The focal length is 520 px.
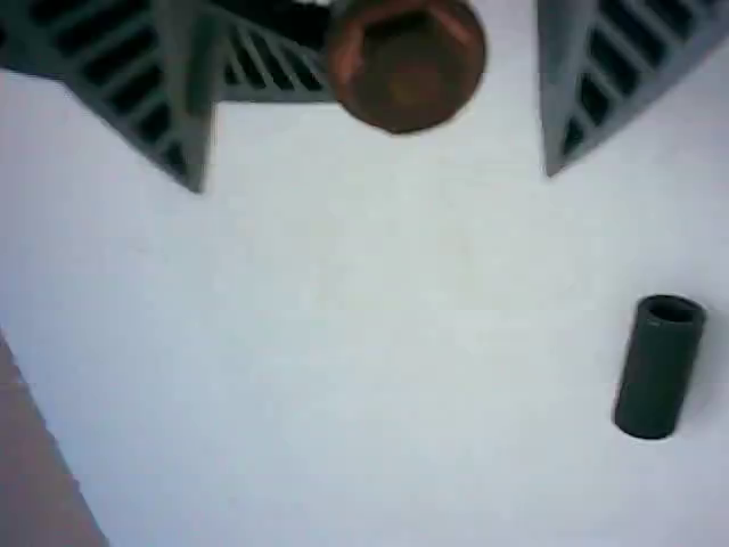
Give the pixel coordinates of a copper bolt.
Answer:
(407, 62)

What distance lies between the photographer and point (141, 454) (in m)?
0.227

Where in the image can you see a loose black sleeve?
[660, 367]
